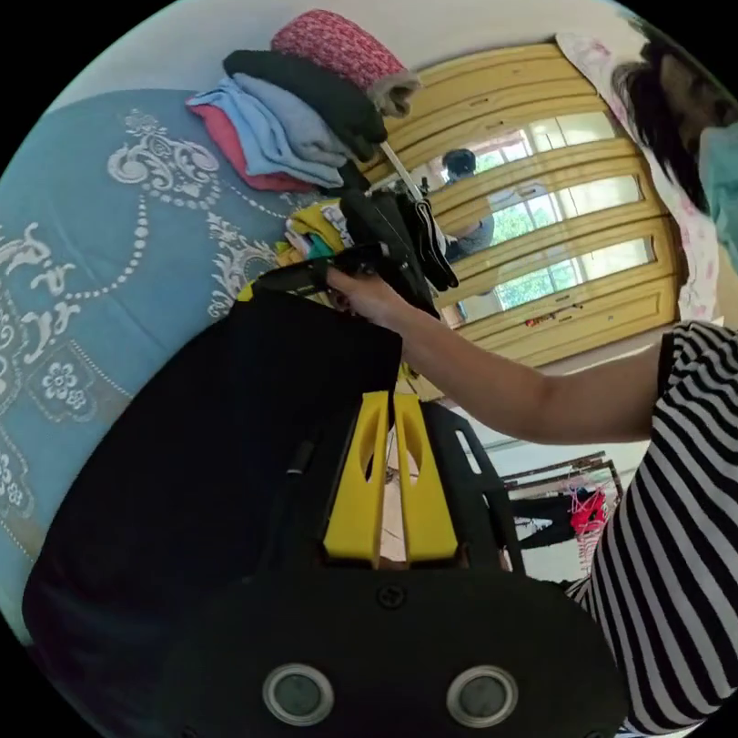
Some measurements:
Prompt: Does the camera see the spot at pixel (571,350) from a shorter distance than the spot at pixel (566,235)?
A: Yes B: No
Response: B: No

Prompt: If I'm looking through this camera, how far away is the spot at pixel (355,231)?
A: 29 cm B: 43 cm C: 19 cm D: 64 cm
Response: B: 43 cm

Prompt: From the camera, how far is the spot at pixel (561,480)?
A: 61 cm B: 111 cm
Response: B: 111 cm

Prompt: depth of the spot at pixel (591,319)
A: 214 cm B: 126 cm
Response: B: 126 cm

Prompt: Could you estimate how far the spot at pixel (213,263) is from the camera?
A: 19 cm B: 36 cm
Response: B: 36 cm

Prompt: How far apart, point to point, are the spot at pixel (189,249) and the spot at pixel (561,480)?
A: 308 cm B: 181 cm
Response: B: 181 cm

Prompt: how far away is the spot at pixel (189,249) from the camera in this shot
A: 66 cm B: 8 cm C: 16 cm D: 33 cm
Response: D: 33 cm

